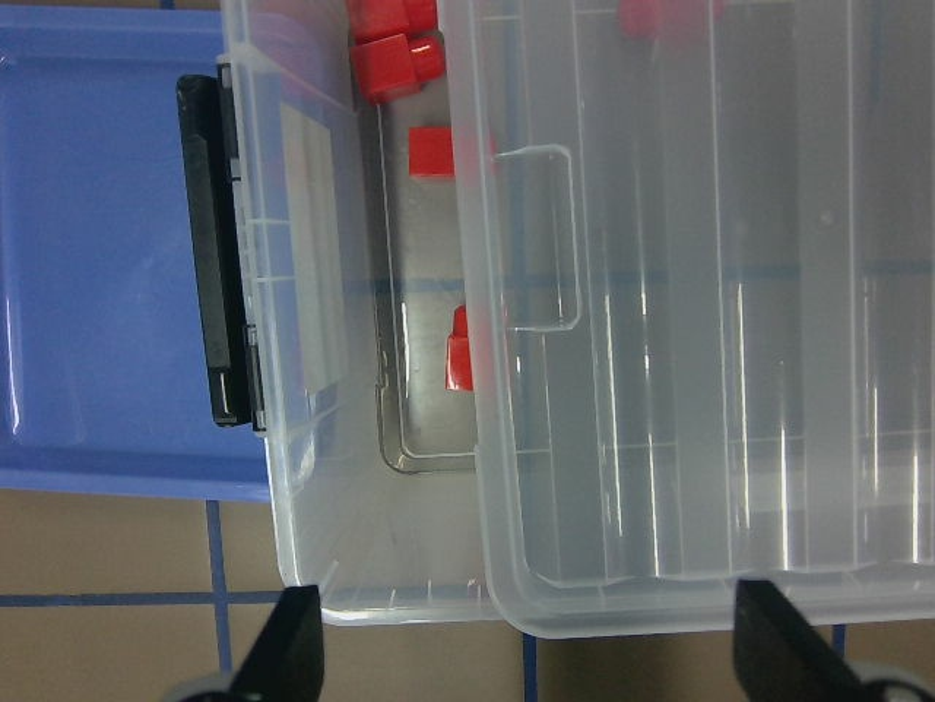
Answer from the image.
**What is the current distance between the fingertips and the red block seen at 395,66?**
Around 36.6 cm to the red block seen at 395,66.

